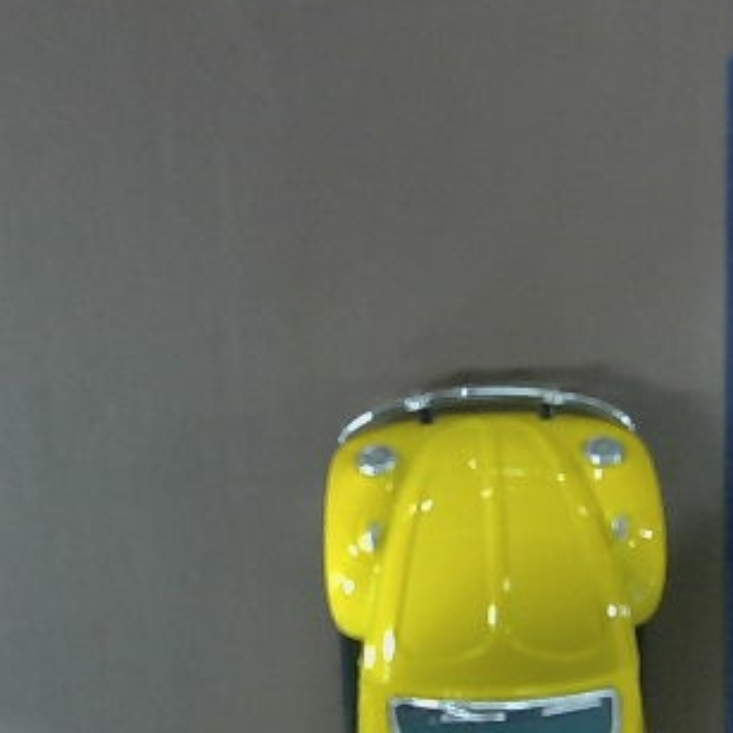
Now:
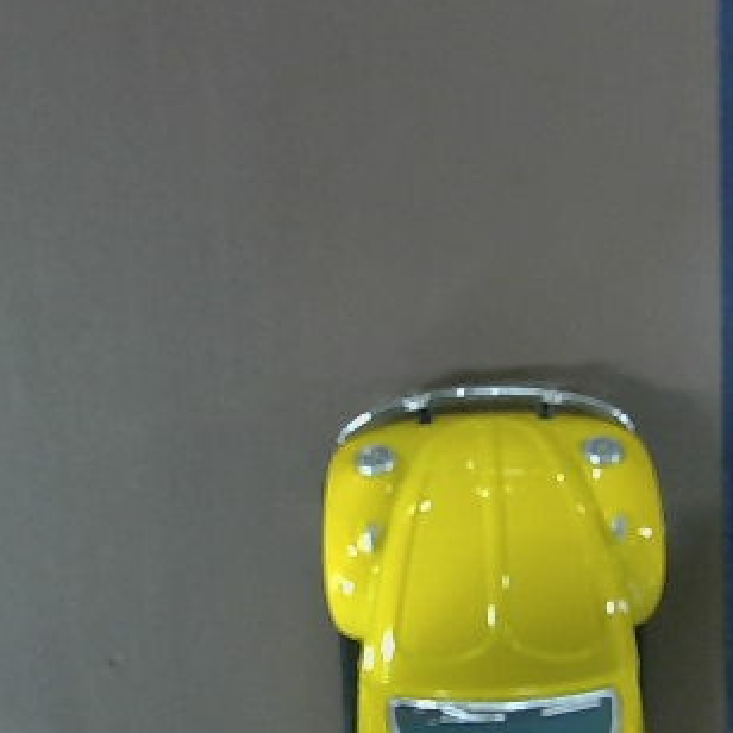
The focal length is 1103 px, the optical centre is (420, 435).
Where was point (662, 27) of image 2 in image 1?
[685, 320]
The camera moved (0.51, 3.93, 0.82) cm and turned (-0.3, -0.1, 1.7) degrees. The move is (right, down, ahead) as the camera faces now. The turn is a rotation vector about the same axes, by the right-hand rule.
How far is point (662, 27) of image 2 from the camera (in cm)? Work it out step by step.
In image 1: (685, 320)
Lens distortion: small
Without the rotation = (685, 320) rotated by (0.3, 0.1, -1.7) degrees = (684, 306)
Disparity in y = 306 - 27 = 279 px
Pixels from centre = 306 - 435 = -129 px
Depth = (focal length · move down - pixels from centre · move ahead) / disparity = (1103 · 3.93 - (-129) · 0.82) / 279 = (4334.79 - (-105.78)) / 279 = 4440.57 / 279 = 15.9 cm
